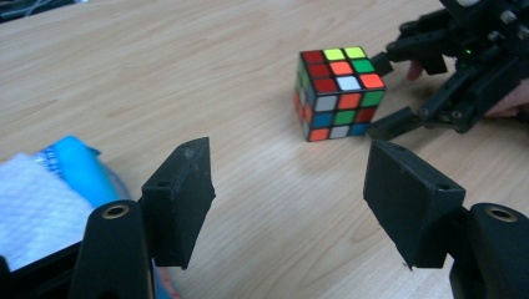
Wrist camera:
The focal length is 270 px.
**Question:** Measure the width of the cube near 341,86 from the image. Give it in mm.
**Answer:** about 81 millimetres

